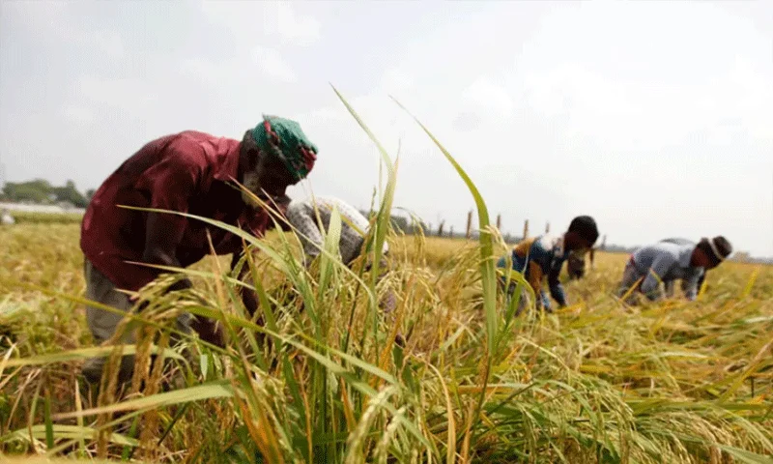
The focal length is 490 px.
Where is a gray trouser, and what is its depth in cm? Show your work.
Pixel: (110, 323)
Edge pixels: (87, 259), (122, 382)
Apparent size = √((122 − 87)² + (382 − 259)²) = 128 px
Actual size ≈ 48.1 cm
Depth = focal length × actual size ÷ apparent size = 490 × 48.1 ÷ 128 = 184.1 cm
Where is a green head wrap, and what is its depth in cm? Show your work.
Pixel: (286, 144)
Edge pixels: (261, 123), (312, 167)
Apparent size = √((312 − 261)² + (167 − 123)²) = 67 px
Actual size ≈ 23.0 cm
Depth = focal length × actual size ÷ apparent size = 490 × 23.0 ÷ 67 = 168.2 cm
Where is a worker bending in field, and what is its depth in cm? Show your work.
Pixel: (177, 235)
Edge pixels: (86, 310), (293, 121)
Apparent size = √((293 − 86)² + (310 − 121)²) = 280 px
Actual size ≈ 97.0 cm
Depth = focal length × actual size ÷ apparent size = 490 × 97.0 ÷ 280 = 169.8 cm
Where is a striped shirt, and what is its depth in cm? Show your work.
Pixel: (314, 234)
Edge pixels: (286, 213), (388, 247)
Apparent size = √((388 − 286)² + (247 − 213)²) = 108 px
Actual size ≈ 49.7 cm
Depth = focal length × actual size ÷ apparent size = 490 × 49.7 ÷ 108 = 225.5 cm
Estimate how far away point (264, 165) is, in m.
1.639
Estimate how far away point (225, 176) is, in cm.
163.0
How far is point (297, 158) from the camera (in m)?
1.655
